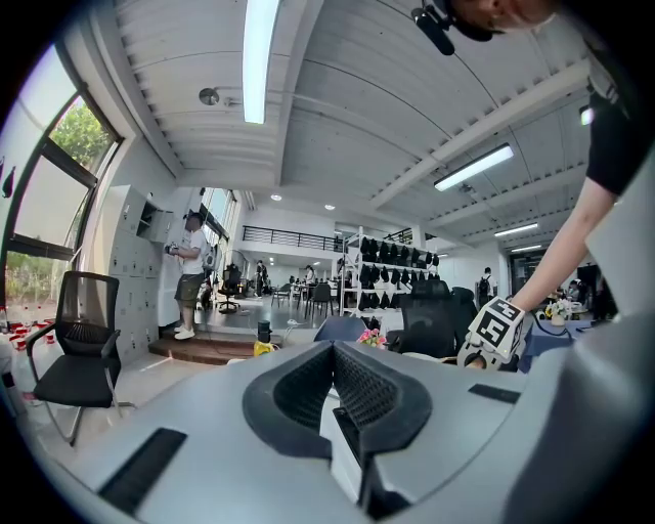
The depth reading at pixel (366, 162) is 2.05 meters.
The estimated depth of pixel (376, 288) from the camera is 2.39 meters.
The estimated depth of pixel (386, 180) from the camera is 2.42 meters.
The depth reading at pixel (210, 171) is 2.07 meters.
